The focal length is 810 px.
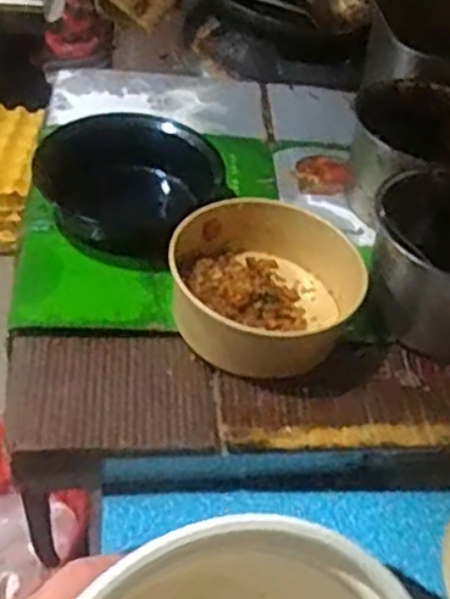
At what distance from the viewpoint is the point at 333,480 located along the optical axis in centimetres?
66.3

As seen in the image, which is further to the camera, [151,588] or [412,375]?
[412,375]

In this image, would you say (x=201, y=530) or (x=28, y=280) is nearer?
(x=201, y=530)

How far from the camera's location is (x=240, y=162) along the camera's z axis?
0.880 m

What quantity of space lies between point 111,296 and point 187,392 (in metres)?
0.113

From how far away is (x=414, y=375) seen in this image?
2.229 feet

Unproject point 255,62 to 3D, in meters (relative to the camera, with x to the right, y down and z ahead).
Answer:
(0.046, -0.359, 1.215)

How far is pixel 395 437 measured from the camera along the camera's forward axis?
2.051ft

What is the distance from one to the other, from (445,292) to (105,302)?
11.19 inches

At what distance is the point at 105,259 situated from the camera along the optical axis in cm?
73.3

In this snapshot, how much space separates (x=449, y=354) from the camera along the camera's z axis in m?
0.690

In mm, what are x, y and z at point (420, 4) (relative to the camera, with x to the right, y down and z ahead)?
(234, -354, 950)

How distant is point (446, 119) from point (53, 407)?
1.660ft

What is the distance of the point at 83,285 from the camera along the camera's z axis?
27.83 inches

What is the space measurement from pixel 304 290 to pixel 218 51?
2.017 ft

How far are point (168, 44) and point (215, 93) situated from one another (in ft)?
1.121

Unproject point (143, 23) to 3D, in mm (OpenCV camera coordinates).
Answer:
(-122, -412, 1201)

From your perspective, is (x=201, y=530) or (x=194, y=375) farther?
(x=194, y=375)

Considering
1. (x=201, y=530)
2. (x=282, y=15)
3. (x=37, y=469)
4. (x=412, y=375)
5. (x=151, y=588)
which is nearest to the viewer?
(x=201, y=530)

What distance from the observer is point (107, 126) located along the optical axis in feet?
2.676

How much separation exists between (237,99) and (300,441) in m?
0.490

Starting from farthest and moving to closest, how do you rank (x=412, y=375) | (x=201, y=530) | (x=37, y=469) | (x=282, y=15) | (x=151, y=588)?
(x=282, y=15) → (x=412, y=375) → (x=37, y=469) → (x=151, y=588) → (x=201, y=530)

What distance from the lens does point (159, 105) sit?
3.114ft
